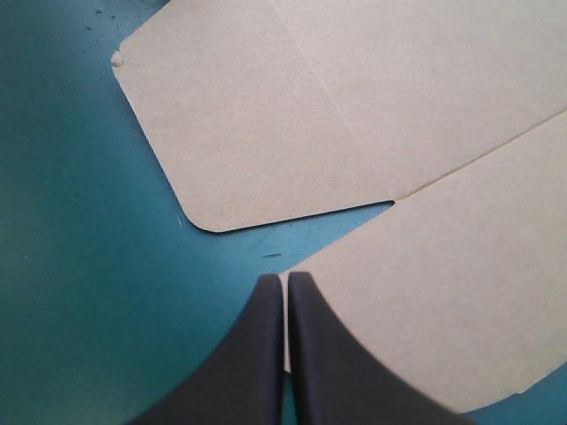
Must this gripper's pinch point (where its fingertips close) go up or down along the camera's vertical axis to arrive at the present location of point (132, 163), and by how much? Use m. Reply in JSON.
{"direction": "up", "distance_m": 0.047}

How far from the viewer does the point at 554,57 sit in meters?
0.257

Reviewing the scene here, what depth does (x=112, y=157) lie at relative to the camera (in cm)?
24.3

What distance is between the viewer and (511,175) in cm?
23.4

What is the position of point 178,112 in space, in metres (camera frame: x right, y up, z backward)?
(-0.058, 0.045, -0.251)

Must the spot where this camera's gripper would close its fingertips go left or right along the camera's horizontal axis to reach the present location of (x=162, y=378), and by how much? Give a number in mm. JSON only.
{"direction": "left", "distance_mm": 56}

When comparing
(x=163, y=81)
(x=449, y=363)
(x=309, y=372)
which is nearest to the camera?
(x=309, y=372)

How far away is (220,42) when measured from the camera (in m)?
0.266

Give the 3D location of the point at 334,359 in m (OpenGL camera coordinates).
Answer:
(0.009, -0.029, -0.076)

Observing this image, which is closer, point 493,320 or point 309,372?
point 309,372

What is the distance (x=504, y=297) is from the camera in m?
0.213

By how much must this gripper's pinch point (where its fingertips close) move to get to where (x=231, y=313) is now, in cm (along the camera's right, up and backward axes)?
(-2.5, -2.8, -9.3)

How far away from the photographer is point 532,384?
0.657ft

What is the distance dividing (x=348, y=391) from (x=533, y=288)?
18.7 centimetres

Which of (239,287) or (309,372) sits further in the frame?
(239,287)

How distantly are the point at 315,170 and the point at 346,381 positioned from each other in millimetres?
174

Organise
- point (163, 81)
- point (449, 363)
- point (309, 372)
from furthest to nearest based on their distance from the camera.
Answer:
1. point (163, 81)
2. point (449, 363)
3. point (309, 372)

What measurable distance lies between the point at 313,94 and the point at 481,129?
95 mm

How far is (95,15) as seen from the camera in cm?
27.5

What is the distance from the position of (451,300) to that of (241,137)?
0.449ft

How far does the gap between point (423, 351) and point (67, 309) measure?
0.172 metres

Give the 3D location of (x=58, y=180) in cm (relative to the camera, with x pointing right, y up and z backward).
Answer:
(-12.0, 0.6, -23.9)

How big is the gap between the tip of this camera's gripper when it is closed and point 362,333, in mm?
103

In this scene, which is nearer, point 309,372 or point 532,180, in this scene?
point 309,372

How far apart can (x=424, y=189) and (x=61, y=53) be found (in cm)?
22.6

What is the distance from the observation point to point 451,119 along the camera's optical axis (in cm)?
24.5

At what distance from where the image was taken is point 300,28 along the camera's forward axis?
0.268 metres
